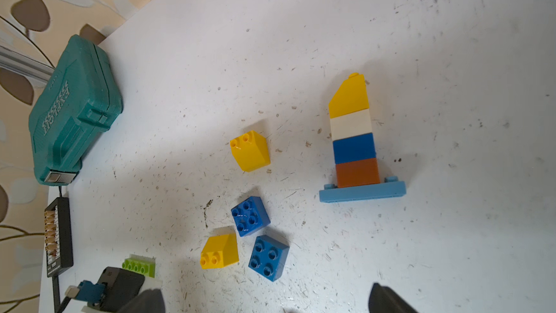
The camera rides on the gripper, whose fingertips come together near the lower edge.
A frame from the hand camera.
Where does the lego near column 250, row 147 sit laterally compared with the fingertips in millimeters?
Left by 15 mm.

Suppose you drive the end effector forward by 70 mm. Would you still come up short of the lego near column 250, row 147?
Yes.

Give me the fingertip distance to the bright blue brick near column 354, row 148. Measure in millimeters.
About 135 mm.

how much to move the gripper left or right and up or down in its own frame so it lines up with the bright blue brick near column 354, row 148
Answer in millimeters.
Right by 75 mm / up by 31 mm.

